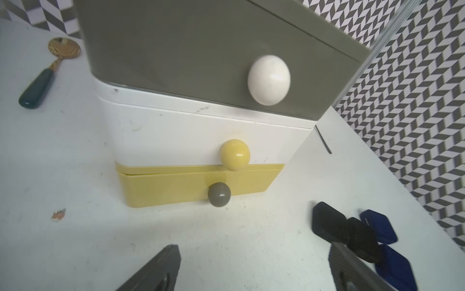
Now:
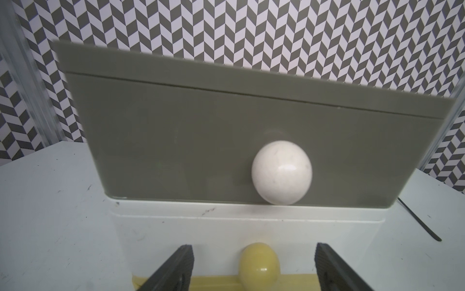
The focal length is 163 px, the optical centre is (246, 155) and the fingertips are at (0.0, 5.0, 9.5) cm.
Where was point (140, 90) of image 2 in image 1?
out of view
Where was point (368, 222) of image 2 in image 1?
[304, 129]
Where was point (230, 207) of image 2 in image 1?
[220, 108]
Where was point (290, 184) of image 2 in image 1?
[279, 90]
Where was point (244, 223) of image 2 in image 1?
[228, 122]
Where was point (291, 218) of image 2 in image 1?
[261, 121]
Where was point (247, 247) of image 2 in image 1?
[227, 142]
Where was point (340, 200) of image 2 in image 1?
[294, 111]
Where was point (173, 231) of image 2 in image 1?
[169, 124]
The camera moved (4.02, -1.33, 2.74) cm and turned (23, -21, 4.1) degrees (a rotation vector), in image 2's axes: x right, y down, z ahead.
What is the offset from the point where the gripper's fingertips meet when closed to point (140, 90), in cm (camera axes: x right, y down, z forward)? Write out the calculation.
Same point in image 1: out of view, so can't triangulate
Depth by eye ≈ 7.6 cm
Right of the camera ≈ -5.0 cm
Down from the camera ≈ -2.8 cm
Offset = (right, down, depth) − fingertips = (-5.0, -2.8, 7.6) − (0.0, 5.0, 9.5) = (-5.0, -7.8, -1.9) cm
Would closing now pinch that exact spot? no
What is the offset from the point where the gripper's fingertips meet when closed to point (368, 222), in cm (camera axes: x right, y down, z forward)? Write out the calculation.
Same point in image 1: (304, 129)
Lens distortion: small, but non-square pixels can throw off triangulation
Depth by eye ≈ 12.2 cm
Right of the camera ≈ 9.1 cm
Down from the camera ≈ 4.7 cm
Offset = (right, down, depth) − fingertips = (9.1, 4.7, 12.2) − (0.0, 5.0, 9.5) = (9.1, -0.3, 2.7) cm
Would closing now pinch that exact spot? no
